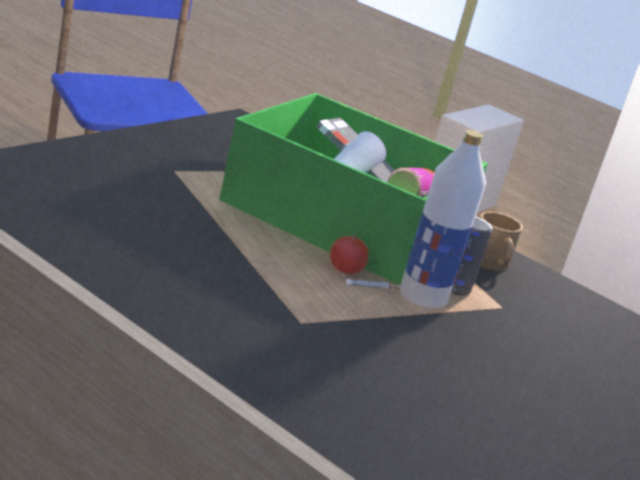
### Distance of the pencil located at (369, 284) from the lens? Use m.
About 1.85 meters.

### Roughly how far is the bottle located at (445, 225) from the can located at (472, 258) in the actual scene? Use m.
Roughly 0.13 meters.

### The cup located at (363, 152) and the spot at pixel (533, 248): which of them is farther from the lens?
It would be the spot at pixel (533, 248).

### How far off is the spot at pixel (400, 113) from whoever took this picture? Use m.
Estimated at 5.35 meters.

